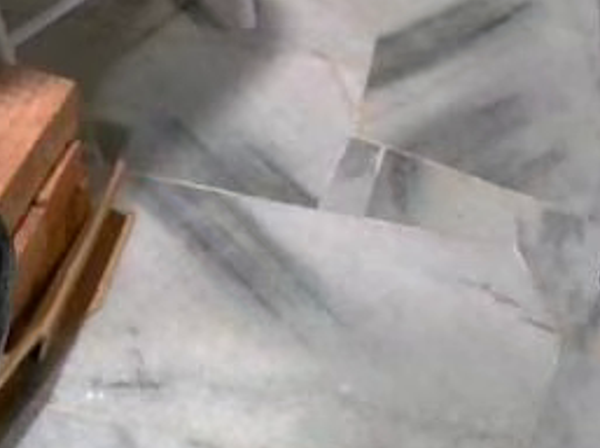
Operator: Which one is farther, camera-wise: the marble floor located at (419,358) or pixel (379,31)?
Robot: The more distant is pixel (379,31).
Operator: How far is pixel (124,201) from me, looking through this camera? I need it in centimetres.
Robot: Looks like 105.7 cm.
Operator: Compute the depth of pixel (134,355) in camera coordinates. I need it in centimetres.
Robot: That's 93.2 cm.
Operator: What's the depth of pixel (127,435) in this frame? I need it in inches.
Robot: I'd estimate 34.6 in.
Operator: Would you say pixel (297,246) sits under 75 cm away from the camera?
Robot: No.
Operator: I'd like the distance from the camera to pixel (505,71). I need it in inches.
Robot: I'd estimate 51.2 in.
